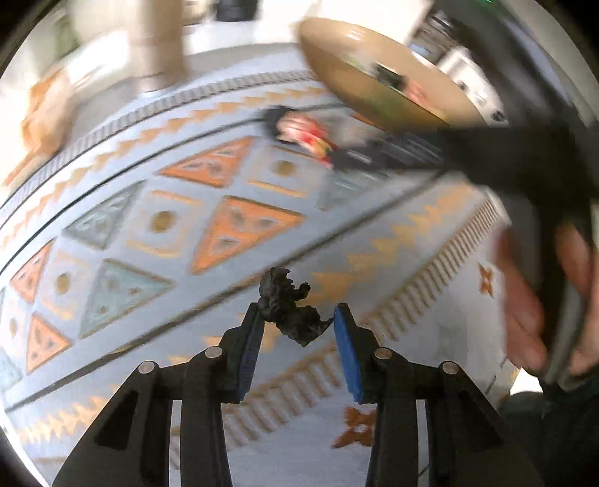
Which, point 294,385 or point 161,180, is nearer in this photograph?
point 294,385

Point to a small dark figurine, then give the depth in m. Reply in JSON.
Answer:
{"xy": [288, 311], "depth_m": 0.114}

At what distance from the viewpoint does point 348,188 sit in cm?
17.9

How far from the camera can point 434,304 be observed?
6.42 inches

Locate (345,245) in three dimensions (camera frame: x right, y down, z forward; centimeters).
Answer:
(3.4, -0.3, 16.1)

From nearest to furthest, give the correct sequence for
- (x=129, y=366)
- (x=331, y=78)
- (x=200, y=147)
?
(x=129, y=366) < (x=331, y=78) < (x=200, y=147)

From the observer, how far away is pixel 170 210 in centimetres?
14.1

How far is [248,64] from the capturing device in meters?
0.220

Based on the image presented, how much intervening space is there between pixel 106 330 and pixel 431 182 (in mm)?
317

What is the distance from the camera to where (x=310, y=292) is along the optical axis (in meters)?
0.145

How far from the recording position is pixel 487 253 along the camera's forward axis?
0.670 feet

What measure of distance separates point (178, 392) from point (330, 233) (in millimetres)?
134

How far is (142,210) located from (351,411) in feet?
0.656

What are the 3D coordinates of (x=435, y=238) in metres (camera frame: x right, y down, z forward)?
(0.129, -0.011, 0.186)

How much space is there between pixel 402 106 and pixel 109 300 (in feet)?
0.792

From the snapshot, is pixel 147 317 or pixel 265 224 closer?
pixel 147 317

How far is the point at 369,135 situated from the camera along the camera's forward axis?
0.696 ft

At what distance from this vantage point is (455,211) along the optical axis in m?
0.208
